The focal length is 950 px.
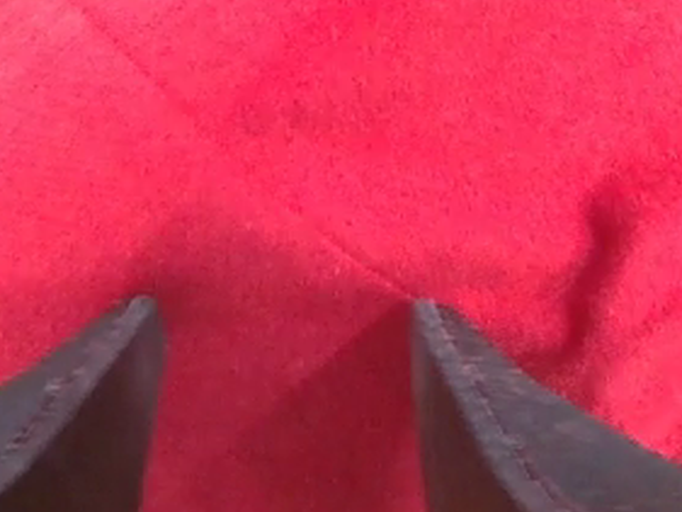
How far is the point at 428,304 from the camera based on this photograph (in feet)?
0.47

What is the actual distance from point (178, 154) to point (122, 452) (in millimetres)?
68

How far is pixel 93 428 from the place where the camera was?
93 mm

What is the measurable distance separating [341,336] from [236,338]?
17 mm

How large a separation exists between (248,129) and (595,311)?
6.4 cm

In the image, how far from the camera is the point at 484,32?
14.8 centimetres

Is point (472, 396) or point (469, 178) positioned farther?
point (469, 178)

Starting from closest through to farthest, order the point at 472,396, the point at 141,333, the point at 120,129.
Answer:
the point at 472,396 < the point at 141,333 < the point at 120,129

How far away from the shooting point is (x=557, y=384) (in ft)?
0.53

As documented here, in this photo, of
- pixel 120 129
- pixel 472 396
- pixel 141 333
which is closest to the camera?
pixel 472 396

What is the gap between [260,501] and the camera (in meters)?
0.17

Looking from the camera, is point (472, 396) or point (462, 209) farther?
point (462, 209)

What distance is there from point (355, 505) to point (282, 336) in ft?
0.11

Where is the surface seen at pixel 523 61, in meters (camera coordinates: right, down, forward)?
(0.029, -0.031, 0.149)

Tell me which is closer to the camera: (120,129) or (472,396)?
(472,396)

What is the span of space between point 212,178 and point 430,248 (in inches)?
1.47

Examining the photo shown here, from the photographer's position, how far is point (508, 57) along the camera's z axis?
5.87 inches

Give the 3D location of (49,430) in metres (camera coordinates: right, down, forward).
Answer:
(-0.028, 0.017, 0.092)

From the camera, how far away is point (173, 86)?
151 millimetres

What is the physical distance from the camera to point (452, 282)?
157 mm

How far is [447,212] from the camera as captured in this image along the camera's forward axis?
0.15m

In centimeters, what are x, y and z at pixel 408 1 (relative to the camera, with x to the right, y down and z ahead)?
(1.1, -4.0, 14.7)

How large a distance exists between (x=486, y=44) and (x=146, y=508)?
0.09m
